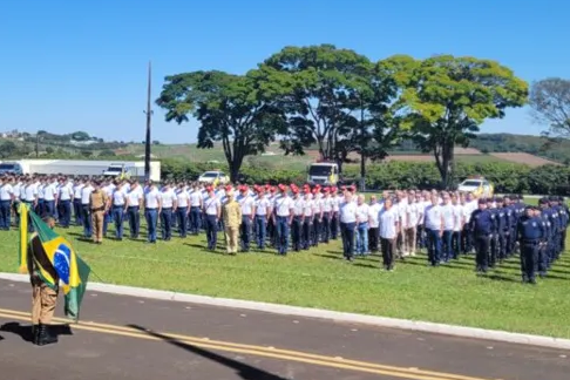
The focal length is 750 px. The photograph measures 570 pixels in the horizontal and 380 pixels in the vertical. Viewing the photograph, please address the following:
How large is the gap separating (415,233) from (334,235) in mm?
3329

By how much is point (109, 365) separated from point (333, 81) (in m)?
4.23

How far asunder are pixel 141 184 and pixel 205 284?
8.77 meters

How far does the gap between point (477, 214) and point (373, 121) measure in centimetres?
676

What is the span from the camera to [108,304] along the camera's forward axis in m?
11.1

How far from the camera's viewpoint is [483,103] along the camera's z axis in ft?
27.4

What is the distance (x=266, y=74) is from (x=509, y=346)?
4420 mm

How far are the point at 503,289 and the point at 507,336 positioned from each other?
13.6 feet

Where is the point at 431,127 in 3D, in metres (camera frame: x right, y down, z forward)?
(1.63, -0.71, 8.51)

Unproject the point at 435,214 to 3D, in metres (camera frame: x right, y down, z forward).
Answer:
(3.21, 0.51, 16.24)

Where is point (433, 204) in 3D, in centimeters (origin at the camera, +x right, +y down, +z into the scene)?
(319, 31, 1639)

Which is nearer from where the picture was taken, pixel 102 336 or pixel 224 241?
pixel 102 336

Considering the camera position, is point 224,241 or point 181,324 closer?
point 181,324

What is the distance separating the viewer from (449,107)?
849cm

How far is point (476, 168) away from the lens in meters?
12.2

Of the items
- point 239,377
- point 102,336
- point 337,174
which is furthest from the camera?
point 337,174

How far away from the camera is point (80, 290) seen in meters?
8.56

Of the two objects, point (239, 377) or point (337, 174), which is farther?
point (337, 174)

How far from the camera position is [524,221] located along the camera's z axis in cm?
1403

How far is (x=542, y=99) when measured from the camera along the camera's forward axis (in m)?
8.27

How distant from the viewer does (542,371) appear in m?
8.09

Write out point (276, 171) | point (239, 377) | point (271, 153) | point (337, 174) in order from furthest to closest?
point (276, 171) > point (337, 174) > point (271, 153) > point (239, 377)

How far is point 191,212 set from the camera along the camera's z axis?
863 inches
